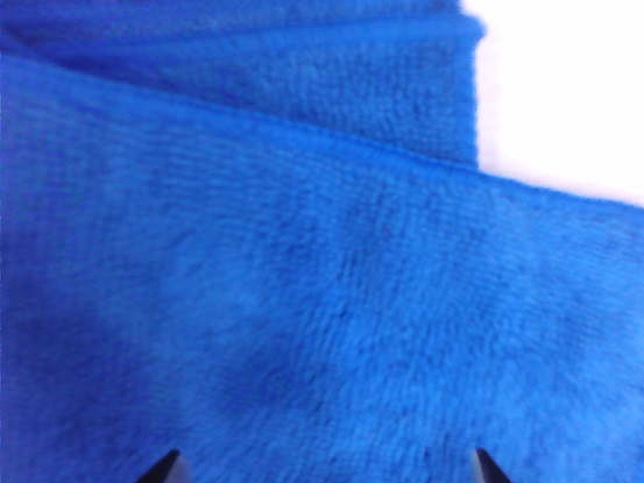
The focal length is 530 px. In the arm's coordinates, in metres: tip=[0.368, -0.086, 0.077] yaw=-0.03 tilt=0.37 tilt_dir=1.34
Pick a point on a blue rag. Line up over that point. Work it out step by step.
Blue rag: at (298, 300)
Going straight down, the gripper lands at: (333, 396)
Gap right in the picture ≈ -0.007 m
Gap up in the picture ≈ 0.022 m
Picture right, in the arm's axes = (cos(yaw), sin(yaw)) = (cos(-0.03), sin(-0.03)) = (1.000, -0.030)
Picture up, in the arm's axes = (-sin(yaw), cos(yaw)) = (0.030, 1.000)
Move = gap right · picture right + gap up · picture up = -0.007 · (1.000, -0.030) + 0.022 · (0.030, 1.000) = (-0.006, 0.022) m
Target = tip + move = (0.368, -0.086) + (-0.006, 0.022) = (0.362, -0.064) m
Length of the move = √((-0.006)² + 0.022²) = 0.023 m
Lined up to begin with (within 0.02 m)? 0.023 ≥ 0.02, so no
